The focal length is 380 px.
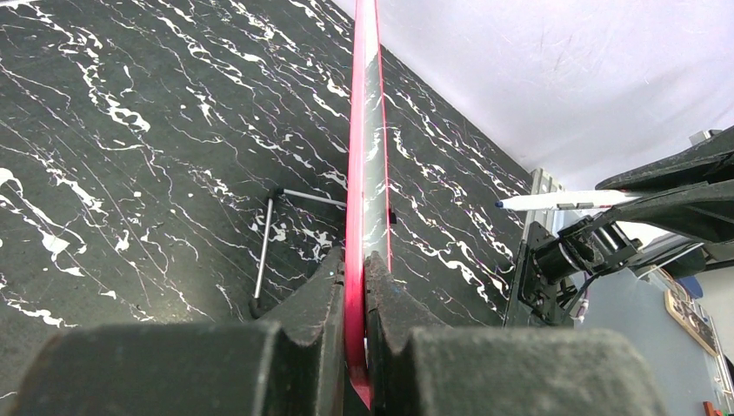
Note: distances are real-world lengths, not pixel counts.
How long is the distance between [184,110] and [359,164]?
379 millimetres

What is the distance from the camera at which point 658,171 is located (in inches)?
8.25

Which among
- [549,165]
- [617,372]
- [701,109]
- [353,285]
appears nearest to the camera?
[617,372]

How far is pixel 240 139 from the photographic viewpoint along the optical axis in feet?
1.516

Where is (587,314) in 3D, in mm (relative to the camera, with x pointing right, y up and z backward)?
(377, -182, -642)

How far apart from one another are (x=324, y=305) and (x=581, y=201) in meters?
0.180

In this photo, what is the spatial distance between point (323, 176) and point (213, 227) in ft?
0.547

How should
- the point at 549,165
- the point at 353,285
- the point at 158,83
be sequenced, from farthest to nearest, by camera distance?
the point at 549,165, the point at 158,83, the point at 353,285

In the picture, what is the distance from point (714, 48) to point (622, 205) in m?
0.621

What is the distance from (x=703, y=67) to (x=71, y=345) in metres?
0.864

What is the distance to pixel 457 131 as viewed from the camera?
0.753 m

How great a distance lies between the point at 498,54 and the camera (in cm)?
73.8

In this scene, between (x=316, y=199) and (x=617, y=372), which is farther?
(x=316, y=199)

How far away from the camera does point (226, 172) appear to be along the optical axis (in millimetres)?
426

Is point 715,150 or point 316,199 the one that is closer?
point 715,150

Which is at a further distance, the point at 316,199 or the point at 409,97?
the point at 409,97

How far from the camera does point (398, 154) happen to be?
2.012ft

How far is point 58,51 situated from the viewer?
0.398 m

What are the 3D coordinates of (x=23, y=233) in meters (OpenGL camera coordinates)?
(-0.279, -0.021, -0.296)

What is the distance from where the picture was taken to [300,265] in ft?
1.359

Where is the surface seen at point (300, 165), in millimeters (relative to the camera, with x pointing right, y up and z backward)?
(-87, 55, -490)

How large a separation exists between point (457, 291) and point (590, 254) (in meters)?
0.214

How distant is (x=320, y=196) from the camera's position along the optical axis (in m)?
0.482
